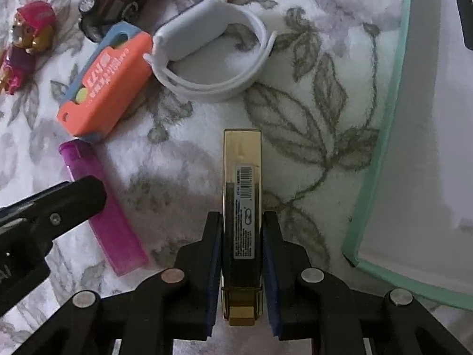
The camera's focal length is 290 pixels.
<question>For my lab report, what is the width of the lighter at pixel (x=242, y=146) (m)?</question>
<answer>0.014 m</answer>
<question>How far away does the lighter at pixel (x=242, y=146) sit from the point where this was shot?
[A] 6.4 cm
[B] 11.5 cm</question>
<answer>[B] 11.5 cm</answer>
